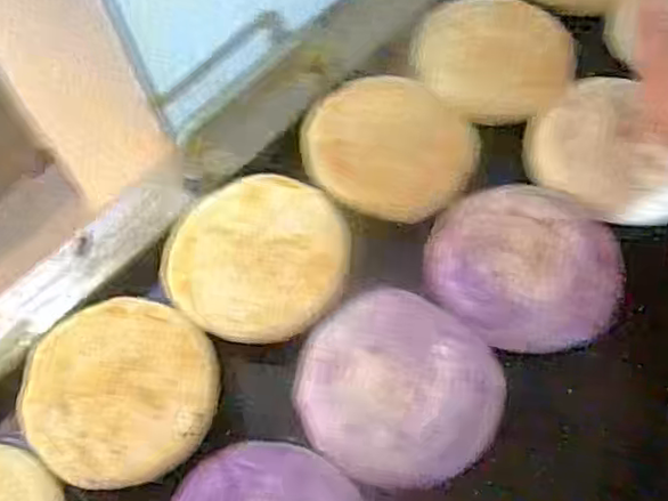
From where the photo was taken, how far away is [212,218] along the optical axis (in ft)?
1.42

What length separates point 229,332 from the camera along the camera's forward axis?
39.8cm

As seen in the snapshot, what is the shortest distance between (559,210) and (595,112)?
0.238 feet

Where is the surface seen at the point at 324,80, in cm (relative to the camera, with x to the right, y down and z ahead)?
(-0.6, -11.4, 49.5)

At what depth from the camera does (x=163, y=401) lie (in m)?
0.38

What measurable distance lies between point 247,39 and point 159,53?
7.9cm

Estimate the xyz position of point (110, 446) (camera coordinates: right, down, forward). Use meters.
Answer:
(-0.115, 0.101, 0.366)

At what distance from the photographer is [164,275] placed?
1.385ft

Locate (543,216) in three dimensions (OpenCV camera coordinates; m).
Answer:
(0.125, -0.020, 0.427)

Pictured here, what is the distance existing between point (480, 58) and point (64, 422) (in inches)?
13.43

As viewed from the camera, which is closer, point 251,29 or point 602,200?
point 602,200

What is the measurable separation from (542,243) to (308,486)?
0.636 feet

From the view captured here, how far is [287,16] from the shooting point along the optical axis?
1.712 feet

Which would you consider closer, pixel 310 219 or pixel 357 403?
pixel 357 403

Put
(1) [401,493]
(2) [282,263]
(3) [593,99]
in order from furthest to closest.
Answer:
(3) [593,99] → (2) [282,263] → (1) [401,493]

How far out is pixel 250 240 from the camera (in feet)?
1.39

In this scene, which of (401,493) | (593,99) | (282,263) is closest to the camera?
(401,493)

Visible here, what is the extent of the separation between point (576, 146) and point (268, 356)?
0.752 feet

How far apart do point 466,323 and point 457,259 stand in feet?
0.13

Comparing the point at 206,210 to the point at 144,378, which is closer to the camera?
the point at 144,378

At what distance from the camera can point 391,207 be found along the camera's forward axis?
427mm

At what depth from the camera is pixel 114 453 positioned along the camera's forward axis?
36.5 cm

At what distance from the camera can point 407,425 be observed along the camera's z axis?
36.3 centimetres
